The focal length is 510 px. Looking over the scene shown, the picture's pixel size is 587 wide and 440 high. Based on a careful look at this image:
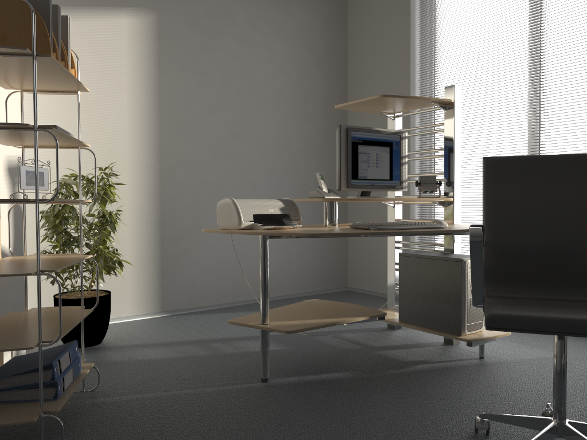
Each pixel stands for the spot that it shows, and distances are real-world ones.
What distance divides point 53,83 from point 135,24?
1.87 metres

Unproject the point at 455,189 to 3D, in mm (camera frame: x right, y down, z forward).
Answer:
(972, -184, 3053)

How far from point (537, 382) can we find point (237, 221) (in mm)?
1632

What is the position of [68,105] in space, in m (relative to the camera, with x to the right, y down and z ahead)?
(-1.55, -0.79, 3.51)

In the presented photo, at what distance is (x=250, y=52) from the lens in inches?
172

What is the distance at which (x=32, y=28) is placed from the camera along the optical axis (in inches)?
67.7

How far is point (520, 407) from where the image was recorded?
2131 mm

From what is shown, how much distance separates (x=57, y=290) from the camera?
11.5 feet

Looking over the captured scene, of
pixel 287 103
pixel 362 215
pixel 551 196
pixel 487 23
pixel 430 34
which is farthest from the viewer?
pixel 362 215

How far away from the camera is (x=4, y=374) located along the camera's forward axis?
190 cm

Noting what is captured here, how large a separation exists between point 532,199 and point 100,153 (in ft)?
9.46

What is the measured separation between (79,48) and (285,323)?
8.13ft

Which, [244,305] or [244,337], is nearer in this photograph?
[244,337]

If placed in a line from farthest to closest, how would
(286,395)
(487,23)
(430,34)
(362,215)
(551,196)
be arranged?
1. (362,215)
2. (430,34)
3. (487,23)
4. (286,395)
5. (551,196)

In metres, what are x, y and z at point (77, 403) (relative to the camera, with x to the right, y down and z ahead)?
(-0.94, 0.79, 2.20)

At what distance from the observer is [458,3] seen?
4087 millimetres

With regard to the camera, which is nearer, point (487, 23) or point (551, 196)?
point (551, 196)

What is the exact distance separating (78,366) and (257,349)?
1115mm

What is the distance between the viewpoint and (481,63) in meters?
4.04

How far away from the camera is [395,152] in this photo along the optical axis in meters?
3.08

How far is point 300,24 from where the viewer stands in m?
4.67

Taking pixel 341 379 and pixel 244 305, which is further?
pixel 244 305

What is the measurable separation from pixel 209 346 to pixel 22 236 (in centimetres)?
121
